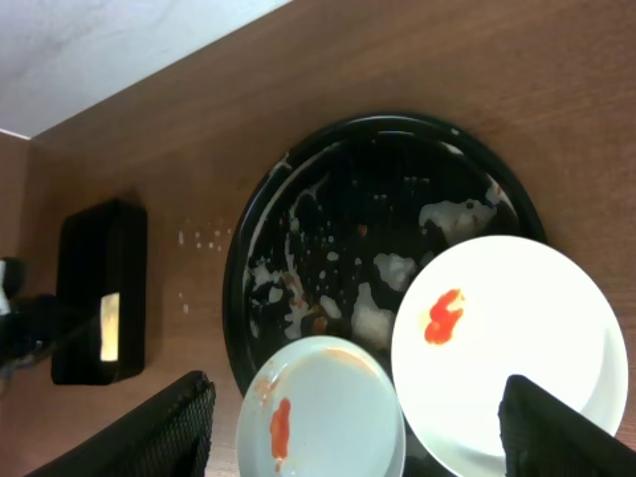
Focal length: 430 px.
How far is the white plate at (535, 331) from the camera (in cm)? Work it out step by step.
Actual size ≈ 18.1 cm
Edges: (396, 388), (612, 312)
Size in pixels = √((612 − 396)² + (388 − 312)²) = 229 px
Depth = focal length × actual size / size in pixels = 430 × 18.1 / 229 = 34.0 cm
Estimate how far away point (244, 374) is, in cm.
49.1
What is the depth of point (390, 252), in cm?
42.5
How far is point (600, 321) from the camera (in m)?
0.296
